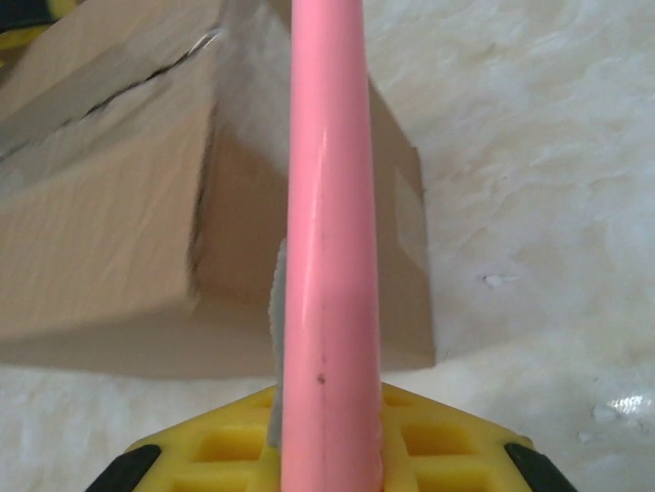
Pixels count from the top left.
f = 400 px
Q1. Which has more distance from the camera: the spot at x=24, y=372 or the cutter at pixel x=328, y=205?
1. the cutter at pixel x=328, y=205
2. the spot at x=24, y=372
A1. 2. the spot at x=24, y=372

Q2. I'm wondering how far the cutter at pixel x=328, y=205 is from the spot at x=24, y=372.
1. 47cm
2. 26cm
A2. 1. 47cm

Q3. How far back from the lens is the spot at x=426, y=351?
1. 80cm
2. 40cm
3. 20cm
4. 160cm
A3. 3. 20cm

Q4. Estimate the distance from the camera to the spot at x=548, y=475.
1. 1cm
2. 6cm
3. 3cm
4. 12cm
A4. 2. 6cm

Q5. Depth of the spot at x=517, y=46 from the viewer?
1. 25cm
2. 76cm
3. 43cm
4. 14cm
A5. 1. 25cm

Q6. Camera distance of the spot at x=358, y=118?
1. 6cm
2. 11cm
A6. 1. 6cm

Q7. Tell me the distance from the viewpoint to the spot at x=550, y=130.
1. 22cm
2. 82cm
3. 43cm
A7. 1. 22cm

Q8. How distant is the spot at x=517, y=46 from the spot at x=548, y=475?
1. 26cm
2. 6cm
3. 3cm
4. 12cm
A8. 1. 26cm

